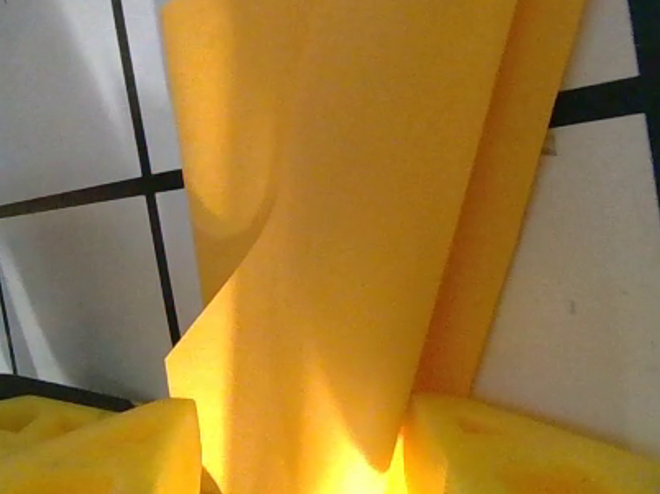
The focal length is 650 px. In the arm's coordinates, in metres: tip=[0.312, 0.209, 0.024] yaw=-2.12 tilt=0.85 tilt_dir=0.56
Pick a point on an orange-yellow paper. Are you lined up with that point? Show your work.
Orange-yellow paper: at (294, 365)
Spot straight below the gripper: (320, 419)
Gap right in the image ~ -0.005 m
Gap up in the image ~ 0.006 m
Image right, in the arm's axes = (cos(yaw), sin(yaw)) = (cos(-2.12), sin(-2.12)) = (-0.522, -0.853)
Image up, in the arm's axes = (-sin(yaw), cos(yaw)) = (0.853, -0.522)
Move = gap right * image right + gap up * image up = -0.005 * (-0.522, -0.853) + 0.006 * (0.853, -0.522) = (0.008, 0.001) m
Goal = tip + move = (0.312, 0.209) + (0.008, 0.001) = (0.320, 0.210) m
Length of the move = sqrt(0.008**2 + 0.001**2) = 0.008 m
Lined up (within 0.02 m)? 0.008 < 0.02, so yes
